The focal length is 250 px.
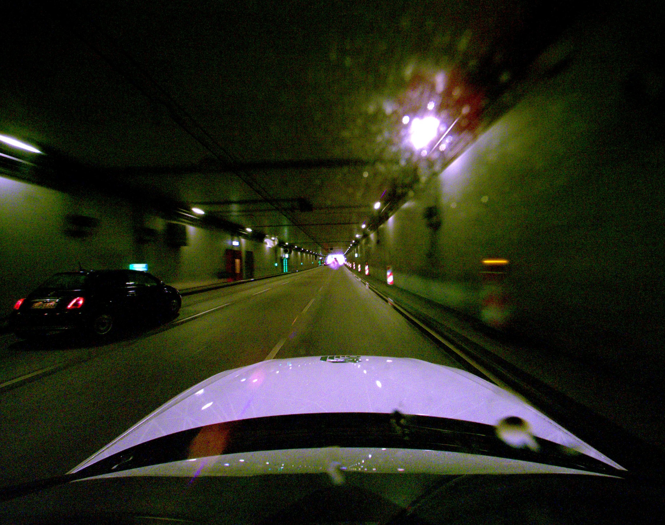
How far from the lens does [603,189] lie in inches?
119

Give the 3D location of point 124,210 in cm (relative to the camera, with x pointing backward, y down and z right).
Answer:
(-1083, -218, -924)

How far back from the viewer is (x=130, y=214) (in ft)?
36.4

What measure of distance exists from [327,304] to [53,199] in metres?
9.65

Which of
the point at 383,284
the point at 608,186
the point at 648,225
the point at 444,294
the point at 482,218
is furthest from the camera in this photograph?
the point at 383,284

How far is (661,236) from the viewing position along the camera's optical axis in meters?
2.49

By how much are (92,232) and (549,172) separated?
1365cm

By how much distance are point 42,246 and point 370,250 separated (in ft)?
72.9

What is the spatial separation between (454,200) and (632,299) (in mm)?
4654

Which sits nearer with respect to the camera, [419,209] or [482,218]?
[482,218]

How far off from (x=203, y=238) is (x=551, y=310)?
18331 mm

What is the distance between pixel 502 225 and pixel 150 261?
568 inches

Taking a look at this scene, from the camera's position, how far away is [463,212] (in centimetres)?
641

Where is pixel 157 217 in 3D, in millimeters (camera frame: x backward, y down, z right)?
(-12756, -2211, -9207)

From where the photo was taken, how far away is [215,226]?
18762 mm

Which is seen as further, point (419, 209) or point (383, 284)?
point (383, 284)

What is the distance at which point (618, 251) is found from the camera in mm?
2870

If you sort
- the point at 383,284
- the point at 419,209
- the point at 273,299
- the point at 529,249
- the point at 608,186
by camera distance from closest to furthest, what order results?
the point at 608,186 < the point at 529,249 < the point at 419,209 < the point at 273,299 < the point at 383,284

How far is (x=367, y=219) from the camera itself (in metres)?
20.8

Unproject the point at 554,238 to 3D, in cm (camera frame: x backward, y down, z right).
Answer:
(-373, -33, 325)

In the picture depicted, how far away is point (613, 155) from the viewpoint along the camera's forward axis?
290 centimetres

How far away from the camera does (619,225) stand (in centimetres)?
285

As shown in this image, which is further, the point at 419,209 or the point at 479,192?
the point at 419,209
